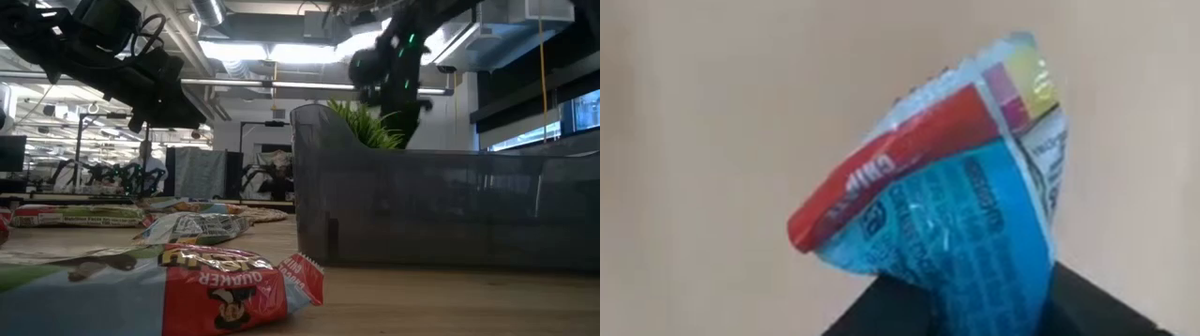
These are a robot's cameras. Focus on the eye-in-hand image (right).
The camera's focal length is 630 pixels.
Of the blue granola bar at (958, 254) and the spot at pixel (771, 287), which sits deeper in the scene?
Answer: the spot at pixel (771, 287)
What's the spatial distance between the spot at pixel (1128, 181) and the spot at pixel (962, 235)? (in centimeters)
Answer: 15.5 centimetres
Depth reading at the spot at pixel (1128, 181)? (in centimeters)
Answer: 21.9 centimetres
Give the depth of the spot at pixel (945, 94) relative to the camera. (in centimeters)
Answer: 9.0 centimetres
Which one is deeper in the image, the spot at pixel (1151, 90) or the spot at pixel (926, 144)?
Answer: the spot at pixel (1151, 90)
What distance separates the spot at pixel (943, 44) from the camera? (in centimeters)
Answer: 20.5 centimetres
